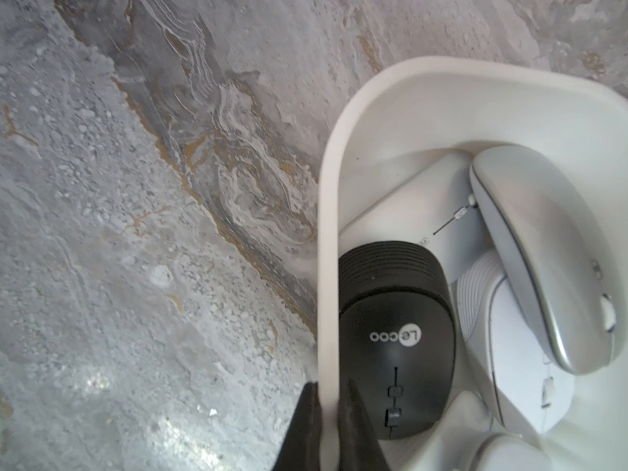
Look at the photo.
Query: What is the distance between the camera and the spot at [380, 17]? Report lengths in cm. A rough figure will do.
Result: 16
Query: Estimate the true distance between the spot at [51, 284] and the spot at [202, 29]. Report lengths in cm. A rough figure will do.
Result: 14
Query: What's the depth to the spot at [63, 117]? Report lengths in cm. A rough figure will do.
Result: 13
